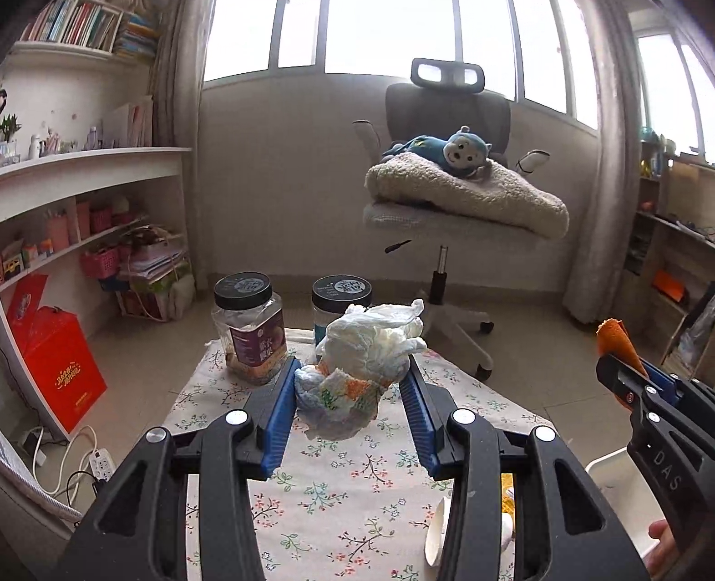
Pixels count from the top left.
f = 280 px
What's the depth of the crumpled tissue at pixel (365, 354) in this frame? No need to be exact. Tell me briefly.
Approximately 98 millimetres.

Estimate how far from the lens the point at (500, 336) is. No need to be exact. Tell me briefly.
1086 millimetres.

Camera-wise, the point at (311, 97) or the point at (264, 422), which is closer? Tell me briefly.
Going with the point at (264, 422).

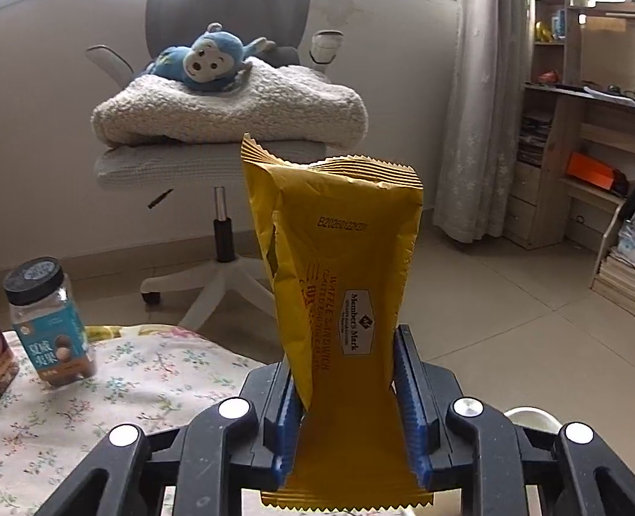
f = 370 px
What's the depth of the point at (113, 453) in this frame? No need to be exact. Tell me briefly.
Approximately 63 millimetres.

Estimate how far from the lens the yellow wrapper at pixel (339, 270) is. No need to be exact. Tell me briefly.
99 millimetres.

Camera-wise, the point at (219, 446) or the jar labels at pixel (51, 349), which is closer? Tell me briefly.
Going with the point at (219, 446).

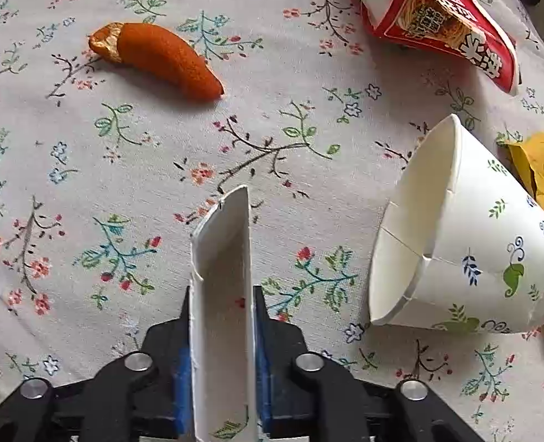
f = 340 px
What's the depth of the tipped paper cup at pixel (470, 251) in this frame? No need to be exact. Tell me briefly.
Approximately 103 millimetres.

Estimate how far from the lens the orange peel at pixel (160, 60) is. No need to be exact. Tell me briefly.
151 millimetres.

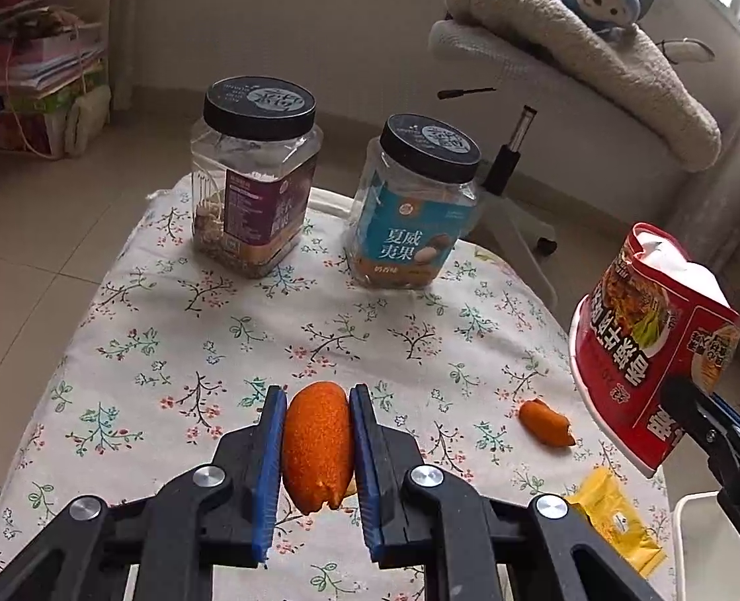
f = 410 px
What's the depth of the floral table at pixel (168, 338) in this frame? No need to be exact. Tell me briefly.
Approximately 311 millimetres.

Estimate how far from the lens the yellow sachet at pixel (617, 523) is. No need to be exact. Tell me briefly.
293 millimetres.

